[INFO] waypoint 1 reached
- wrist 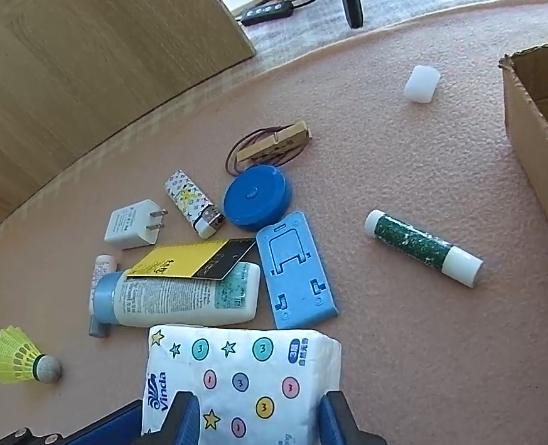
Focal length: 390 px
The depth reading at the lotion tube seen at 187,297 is 23.9 cm.
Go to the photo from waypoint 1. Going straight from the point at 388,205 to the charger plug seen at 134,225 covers 20.1 cm.
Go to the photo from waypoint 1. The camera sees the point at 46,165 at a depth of 50.2 cm.
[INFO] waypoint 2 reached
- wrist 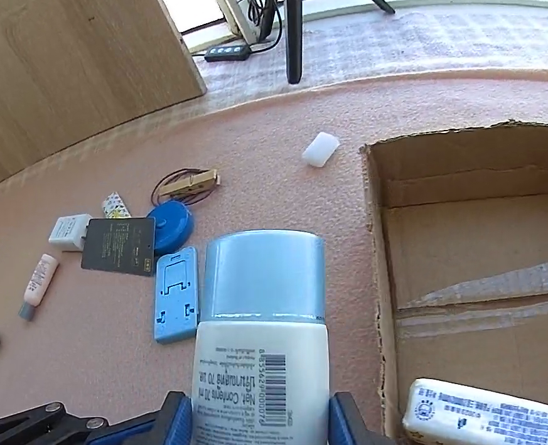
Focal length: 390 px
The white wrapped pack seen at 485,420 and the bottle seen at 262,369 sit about 10.5 cm from each other.
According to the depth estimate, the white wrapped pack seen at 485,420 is 13.0 cm from the camera.
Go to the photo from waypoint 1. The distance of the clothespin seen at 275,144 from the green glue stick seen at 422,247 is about 14.1 cm.
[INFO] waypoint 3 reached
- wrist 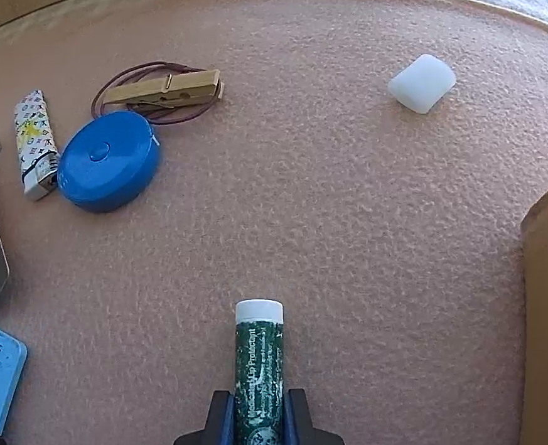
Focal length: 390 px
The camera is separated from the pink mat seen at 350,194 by 14.8 cm.
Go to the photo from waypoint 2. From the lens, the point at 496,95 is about 31.3 cm away.
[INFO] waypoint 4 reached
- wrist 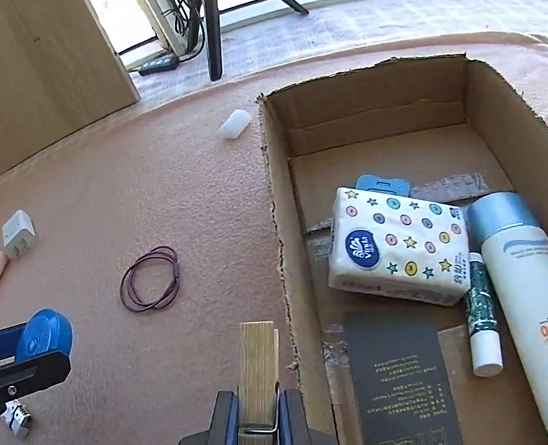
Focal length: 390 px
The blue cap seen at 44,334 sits 18.5 cm from the camera.
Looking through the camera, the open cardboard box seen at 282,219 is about 20.6 cm away.
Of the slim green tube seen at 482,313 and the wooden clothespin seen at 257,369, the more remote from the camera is the slim green tube.
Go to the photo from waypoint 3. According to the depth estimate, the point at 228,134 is 16.9 cm from the camera.
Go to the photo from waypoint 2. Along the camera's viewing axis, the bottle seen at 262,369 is 10.4 cm out.
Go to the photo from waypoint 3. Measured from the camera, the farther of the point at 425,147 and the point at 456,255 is the point at 425,147.
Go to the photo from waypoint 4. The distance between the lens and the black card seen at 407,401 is 17.1 cm.
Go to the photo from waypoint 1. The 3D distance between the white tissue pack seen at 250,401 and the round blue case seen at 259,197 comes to 17.0 cm.
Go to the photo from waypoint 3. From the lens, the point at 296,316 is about 13.0 cm away.
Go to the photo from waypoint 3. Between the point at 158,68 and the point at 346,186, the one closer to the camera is the point at 346,186.
